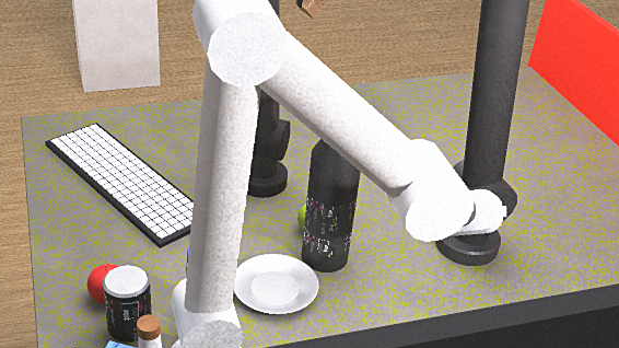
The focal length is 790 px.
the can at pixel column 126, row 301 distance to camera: 1.22 m
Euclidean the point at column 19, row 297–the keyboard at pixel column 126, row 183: 1.20 m
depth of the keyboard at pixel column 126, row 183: 1.60 m
